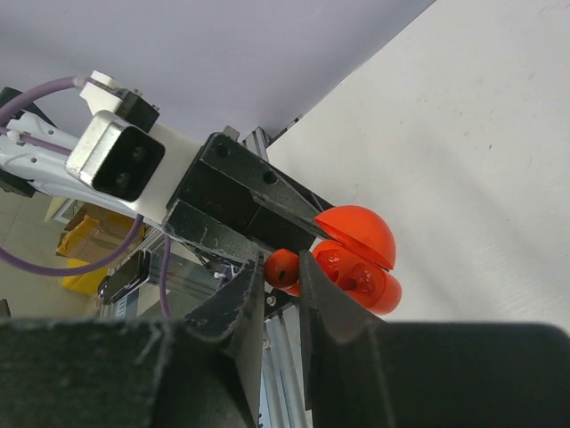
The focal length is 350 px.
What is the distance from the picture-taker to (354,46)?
0.652 m

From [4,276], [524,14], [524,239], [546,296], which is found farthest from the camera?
[4,276]

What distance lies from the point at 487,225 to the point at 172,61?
558mm

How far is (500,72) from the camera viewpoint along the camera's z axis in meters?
0.401

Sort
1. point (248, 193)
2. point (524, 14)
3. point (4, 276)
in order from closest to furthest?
point (248, 193) < point (524, 14) < point (4, 276)

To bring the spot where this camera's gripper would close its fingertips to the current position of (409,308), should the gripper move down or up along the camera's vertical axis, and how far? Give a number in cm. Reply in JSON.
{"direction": "down", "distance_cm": 7.6}

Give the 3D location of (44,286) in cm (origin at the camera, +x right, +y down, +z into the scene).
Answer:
(-166.7, 48.2, 236.0)

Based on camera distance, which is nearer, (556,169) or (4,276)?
(556,169)

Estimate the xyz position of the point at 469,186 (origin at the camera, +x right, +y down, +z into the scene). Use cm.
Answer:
(19.5, -3.1, 36.6)

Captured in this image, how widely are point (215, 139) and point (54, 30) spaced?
0.527 m

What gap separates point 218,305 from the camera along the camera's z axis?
8.7 cm

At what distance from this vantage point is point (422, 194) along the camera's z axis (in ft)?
1.309

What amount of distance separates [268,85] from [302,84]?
0.068 meters

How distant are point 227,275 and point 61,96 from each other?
42.0cm

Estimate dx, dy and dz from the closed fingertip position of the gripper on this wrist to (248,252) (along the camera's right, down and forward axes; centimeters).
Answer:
(-2.1, 0.3, 5.2)

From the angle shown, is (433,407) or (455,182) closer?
(433,407)

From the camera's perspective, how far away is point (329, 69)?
2.215ft

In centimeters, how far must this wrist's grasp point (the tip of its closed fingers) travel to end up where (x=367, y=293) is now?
4.0

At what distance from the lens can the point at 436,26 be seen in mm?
505

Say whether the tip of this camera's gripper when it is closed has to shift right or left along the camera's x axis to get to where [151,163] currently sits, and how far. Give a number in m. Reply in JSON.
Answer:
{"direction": "left", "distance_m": 0.081}

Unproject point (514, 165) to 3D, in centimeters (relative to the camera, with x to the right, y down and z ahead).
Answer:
(22.9, -5.1, 34.5)

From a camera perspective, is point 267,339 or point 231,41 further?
point 231,41

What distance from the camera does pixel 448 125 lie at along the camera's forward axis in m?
0.418

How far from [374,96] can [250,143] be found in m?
0.285

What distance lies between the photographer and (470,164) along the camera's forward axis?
376mm

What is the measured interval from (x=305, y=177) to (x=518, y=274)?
0.325 metres

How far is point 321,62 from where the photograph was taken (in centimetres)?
66.3
